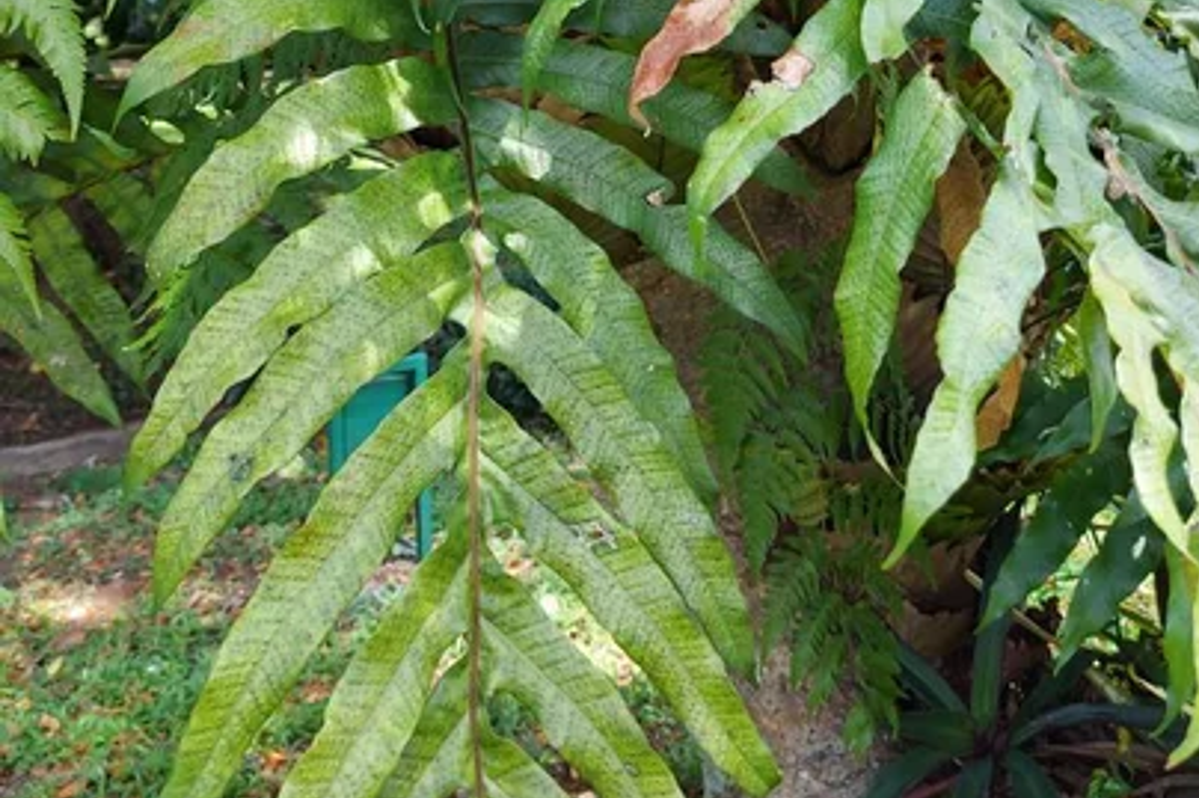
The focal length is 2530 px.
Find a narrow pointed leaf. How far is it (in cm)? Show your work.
Location: (891, 226)
Endpoints: (859, 416), (930, 75)
Size in pixels = sqrt((930 - 859)^2 + (416 - 75)^2) = 348 px
Physical size: about 18.8 cm
Distance = focal length * physical size / size in pixels = 2530 * 18.8 / 348 = 136.7 cm
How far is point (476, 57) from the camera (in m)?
1.687
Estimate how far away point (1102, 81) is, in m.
1.528
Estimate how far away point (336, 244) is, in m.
1.449
